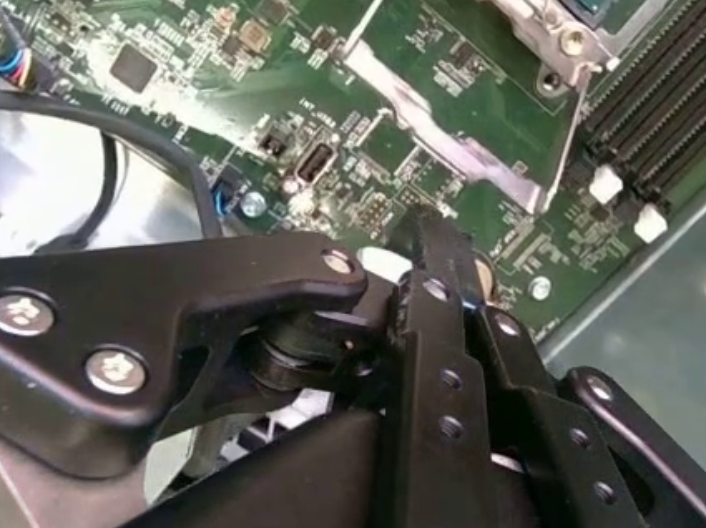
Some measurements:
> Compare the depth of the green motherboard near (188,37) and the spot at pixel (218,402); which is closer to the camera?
spot at pixel (218,402)
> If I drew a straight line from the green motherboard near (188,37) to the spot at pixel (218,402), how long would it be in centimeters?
13.2
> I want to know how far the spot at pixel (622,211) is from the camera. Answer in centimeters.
19.7
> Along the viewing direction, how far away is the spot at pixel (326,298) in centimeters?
11.2
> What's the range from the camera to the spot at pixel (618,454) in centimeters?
10.6
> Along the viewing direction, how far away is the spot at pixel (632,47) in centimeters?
19.4
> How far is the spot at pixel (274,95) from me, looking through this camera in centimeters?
20.3
